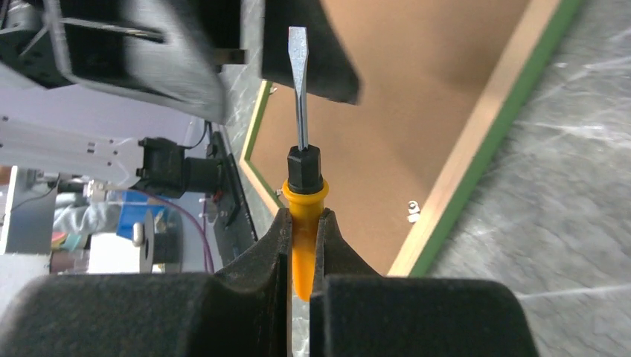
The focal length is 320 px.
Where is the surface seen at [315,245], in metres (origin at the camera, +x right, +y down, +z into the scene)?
(-0.002, 0.021, 0.098)

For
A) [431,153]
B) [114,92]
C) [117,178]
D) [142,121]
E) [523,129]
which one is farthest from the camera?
[142,121]

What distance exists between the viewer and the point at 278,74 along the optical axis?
0.19 meters

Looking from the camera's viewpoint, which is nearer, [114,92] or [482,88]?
[114,92]

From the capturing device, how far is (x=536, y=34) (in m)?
0.17

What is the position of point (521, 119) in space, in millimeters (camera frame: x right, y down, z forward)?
(121, -35, 194)

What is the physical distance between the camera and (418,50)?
0.814 ft

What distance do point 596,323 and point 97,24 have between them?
26.2 cm

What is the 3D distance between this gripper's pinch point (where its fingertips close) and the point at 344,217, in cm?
15.4

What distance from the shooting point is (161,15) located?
0.11 meters

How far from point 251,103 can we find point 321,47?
389 millimetres

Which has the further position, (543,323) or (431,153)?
(431,153)

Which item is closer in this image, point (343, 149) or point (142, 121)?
point (343, 149)

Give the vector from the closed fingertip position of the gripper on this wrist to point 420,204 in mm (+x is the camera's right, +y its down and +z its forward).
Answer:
(77, 1, 84)

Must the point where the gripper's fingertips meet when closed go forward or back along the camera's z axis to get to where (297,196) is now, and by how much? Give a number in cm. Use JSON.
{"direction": "back", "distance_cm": 2.3}

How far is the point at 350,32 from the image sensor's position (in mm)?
319

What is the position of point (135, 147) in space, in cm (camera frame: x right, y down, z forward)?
(-27.9, -4.4, 48.2)

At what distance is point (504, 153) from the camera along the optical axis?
0.656 ft

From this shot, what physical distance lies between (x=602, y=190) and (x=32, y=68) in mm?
369

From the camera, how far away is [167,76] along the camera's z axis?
118mm

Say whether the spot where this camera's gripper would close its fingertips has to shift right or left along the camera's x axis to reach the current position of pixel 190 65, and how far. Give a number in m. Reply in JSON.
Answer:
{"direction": "left", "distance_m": 0.039}

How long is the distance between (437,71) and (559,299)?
0.16 m

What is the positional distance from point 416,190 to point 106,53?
200 millimetres

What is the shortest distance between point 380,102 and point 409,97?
1.20 inches

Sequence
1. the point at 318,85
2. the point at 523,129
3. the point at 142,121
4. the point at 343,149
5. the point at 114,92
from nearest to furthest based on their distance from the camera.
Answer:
the point at 114,92 → the point at 318,85 → the point at 523,129 → the point at 343,149 → the point at 142,121

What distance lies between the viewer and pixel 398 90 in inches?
10.26

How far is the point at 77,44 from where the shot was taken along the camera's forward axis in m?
0.13
